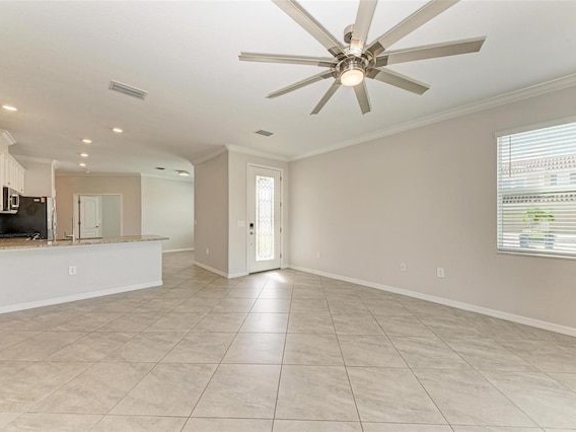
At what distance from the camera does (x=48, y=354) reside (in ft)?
7.35

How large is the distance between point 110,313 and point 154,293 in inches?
33.0

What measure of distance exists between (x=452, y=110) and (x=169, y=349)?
435 centimetres

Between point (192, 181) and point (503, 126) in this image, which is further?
point (192, 181)

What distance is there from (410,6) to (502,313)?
3378mm

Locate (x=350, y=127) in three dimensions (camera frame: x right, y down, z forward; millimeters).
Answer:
(1009, -1427, 3876)

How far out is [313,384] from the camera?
5.88 feet

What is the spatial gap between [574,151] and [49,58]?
5171 millimetres

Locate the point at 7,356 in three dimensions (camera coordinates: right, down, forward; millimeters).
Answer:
(-2458, 1233, 2213)

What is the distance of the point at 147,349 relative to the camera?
231cm

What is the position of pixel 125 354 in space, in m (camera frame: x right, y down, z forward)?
(-1.45, 1.24, 2.22)

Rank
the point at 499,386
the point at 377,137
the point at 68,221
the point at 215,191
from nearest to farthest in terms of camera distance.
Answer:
the point at 499,386
the point at 377,137
the point at 215,191
the point at 68,221

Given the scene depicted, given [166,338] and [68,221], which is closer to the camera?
[166,338]

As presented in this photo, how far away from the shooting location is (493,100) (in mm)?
2888

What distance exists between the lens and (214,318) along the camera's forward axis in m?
2.98

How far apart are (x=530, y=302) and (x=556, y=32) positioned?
2641 mm

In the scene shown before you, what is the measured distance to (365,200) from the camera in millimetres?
4318

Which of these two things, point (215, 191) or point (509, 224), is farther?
point (215, 191)

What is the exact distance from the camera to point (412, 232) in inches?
146

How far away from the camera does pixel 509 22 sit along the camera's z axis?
177 centimetres

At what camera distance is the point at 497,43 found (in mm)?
1972

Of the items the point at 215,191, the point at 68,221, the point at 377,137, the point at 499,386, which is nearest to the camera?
the point at 499,386

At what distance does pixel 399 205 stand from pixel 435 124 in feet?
4.18
